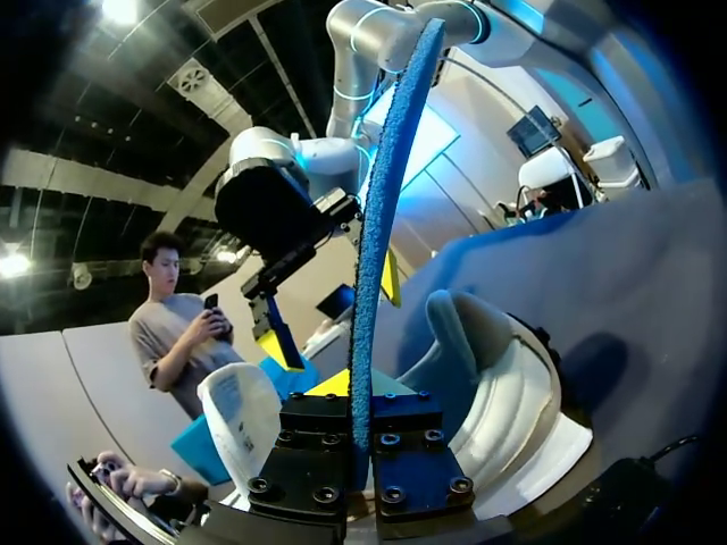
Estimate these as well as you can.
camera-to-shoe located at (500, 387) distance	0.07 meters
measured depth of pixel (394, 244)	2.19 meters
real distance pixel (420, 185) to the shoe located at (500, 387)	2.17 meters
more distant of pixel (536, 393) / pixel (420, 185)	pixel (420, 185)
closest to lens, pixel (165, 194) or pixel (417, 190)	pixel (417, 190)
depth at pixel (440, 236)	2.06 meters
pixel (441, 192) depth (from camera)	1.98 meters
